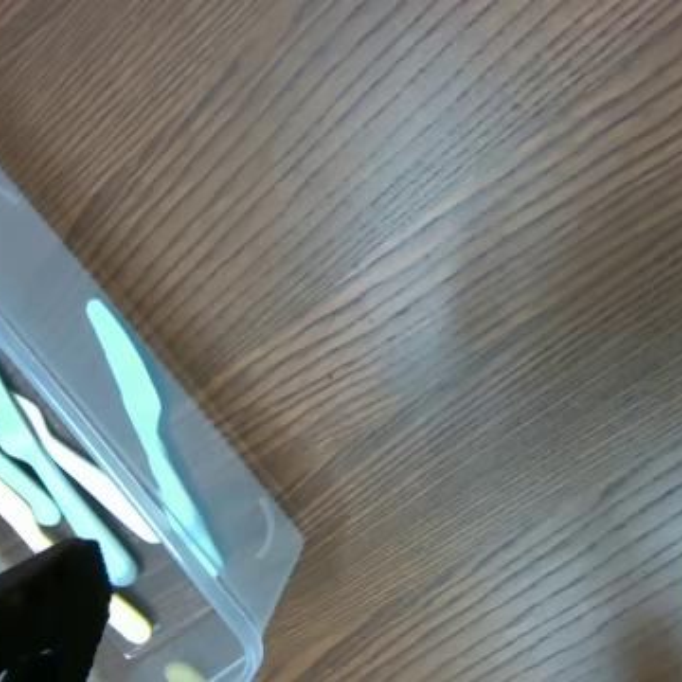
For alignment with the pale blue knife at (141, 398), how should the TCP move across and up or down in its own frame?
left: 5.5in, down: 4.0in
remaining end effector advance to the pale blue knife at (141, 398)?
roughly 8.8in
